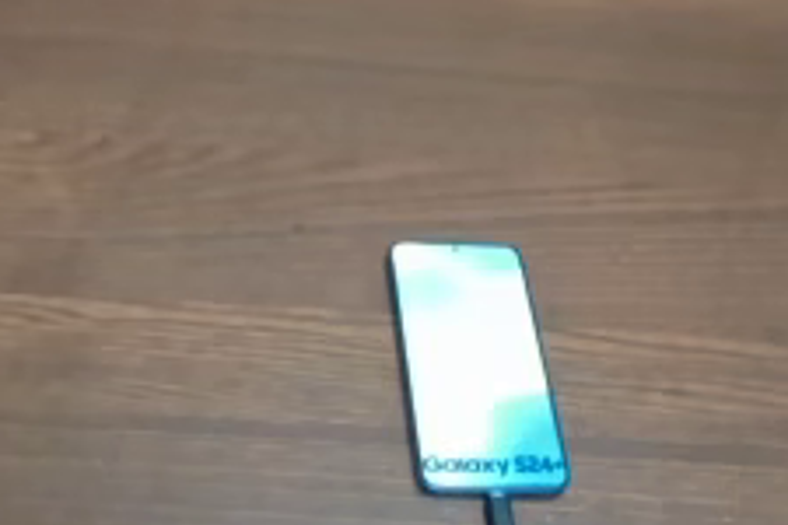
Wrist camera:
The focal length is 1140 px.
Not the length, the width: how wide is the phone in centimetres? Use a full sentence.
In reality, the phone is 7.7 cm wide.

